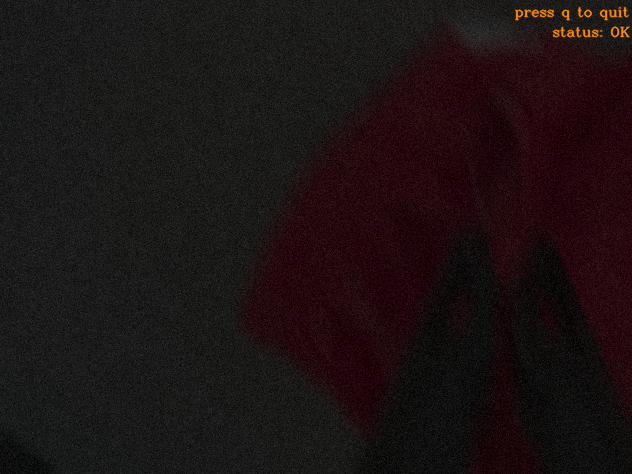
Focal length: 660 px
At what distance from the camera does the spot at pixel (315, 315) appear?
That's 17.9 cm.
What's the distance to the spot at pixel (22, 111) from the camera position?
Somewhere near 26.3 cm.
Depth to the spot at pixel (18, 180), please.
It's about 26.4 cm away.
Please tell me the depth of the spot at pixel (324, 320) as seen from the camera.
It's 17.8 cm away.
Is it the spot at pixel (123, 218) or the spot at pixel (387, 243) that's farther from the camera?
The spot at pixel (123, 218) is further away.
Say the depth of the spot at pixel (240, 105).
Somewhere near 22.3 cm.
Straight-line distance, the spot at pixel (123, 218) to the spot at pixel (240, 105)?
About 5.6 cm.
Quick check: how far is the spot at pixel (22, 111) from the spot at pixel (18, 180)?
Straight line: 2.4 cm.
